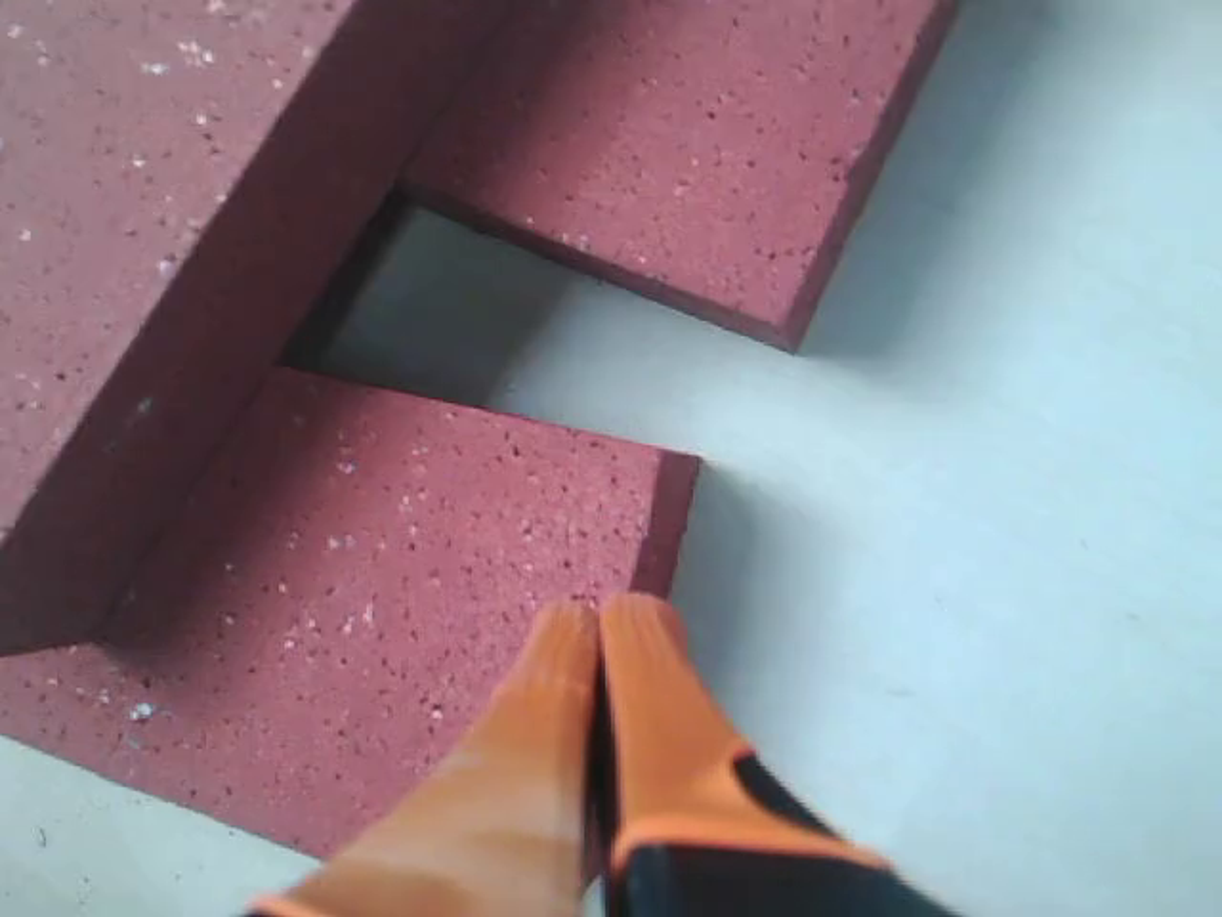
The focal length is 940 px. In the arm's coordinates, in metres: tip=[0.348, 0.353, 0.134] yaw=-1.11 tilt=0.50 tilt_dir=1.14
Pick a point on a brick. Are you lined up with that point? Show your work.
Brick: at (680, 148)
Spot straight below the gripper: (768, 548)
Error right in the image ≈ -0.017 m
Error up in the image ≈ 0.102 m
Image right, in the arm's axes = (cos(yaw), sin(yaw)) = (cos(-1.11), sin(-1.11)) = (0.445, -0.896)
Image up, in the arm's axes = (-sin(yaw), cos(yaw)) = (0.896, 0.445)
Move = error right · image right + error up · image up = -0.017 · (0.445, -0.896) + 0.102 · (0.896, 0.445) = (0.084, 0.061) m
New position = tip + move = (0.348, 0.353) + (0.084, 0.061) = (0.432, 0.414) m
Distance to move = √(0.084² + 0.061²) = 0.104 m
Lined up (within 0.02 m)? 0.104 ≥ 0.02, so no
